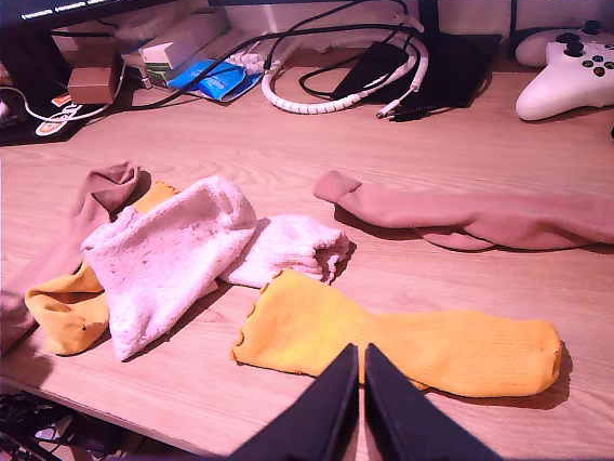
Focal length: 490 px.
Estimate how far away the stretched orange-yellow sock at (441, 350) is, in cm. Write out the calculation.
True size ≈ 21.5 cm
Opposite edges: (250, 313), (558, 373)
Size in the image = √((558 - 250)² + (373 - 313)²) = 314 px
Distance from the camera = focal length × true size / size in the image = 490 × 21.5 / 314 = 33.6 cm
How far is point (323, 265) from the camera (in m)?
0.403
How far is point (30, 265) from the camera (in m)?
0.497
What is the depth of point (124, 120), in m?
0.699
